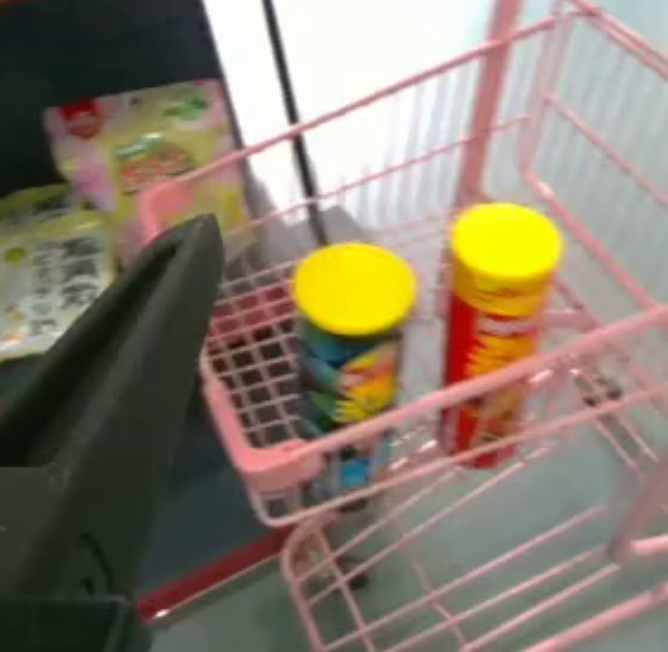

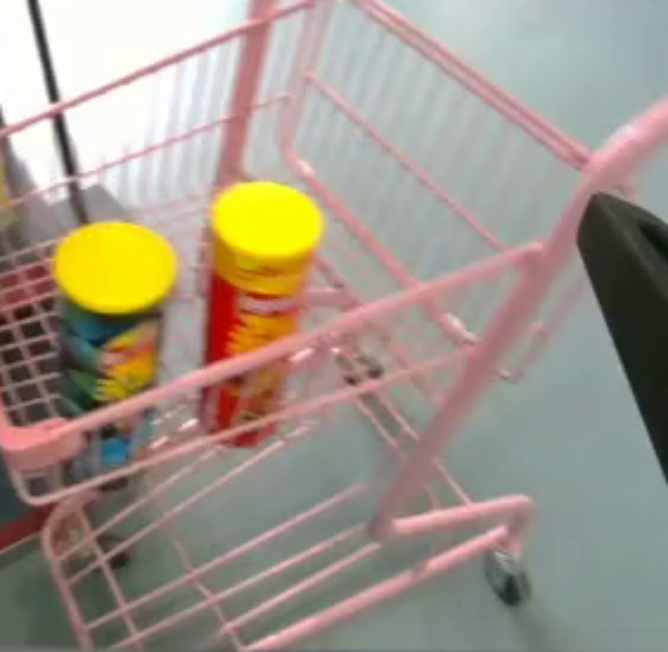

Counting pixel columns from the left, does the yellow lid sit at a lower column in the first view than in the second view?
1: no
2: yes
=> 1
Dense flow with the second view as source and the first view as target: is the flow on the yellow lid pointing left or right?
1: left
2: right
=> 2
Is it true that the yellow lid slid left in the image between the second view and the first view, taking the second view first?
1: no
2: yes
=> 1
